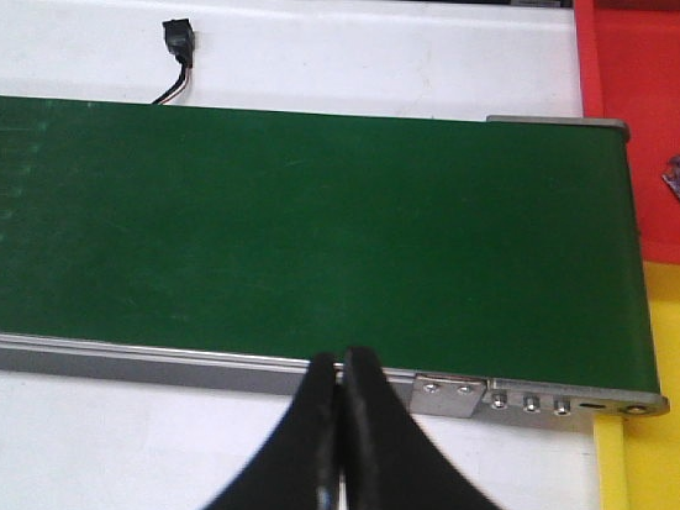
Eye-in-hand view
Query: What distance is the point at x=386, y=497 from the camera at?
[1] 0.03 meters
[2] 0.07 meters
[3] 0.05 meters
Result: 2
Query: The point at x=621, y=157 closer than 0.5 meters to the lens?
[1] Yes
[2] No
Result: 1
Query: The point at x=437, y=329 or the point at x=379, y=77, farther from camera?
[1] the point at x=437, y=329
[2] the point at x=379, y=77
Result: 2
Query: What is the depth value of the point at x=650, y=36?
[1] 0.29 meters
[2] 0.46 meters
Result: 2
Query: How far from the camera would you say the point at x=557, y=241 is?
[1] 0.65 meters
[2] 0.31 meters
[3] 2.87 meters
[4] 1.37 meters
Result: 2
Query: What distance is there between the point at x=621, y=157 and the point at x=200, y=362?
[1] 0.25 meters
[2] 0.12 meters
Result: 1
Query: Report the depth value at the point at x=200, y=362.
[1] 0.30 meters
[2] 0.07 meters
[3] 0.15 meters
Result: 1
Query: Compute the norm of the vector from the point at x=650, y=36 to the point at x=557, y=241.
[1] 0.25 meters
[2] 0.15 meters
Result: 1
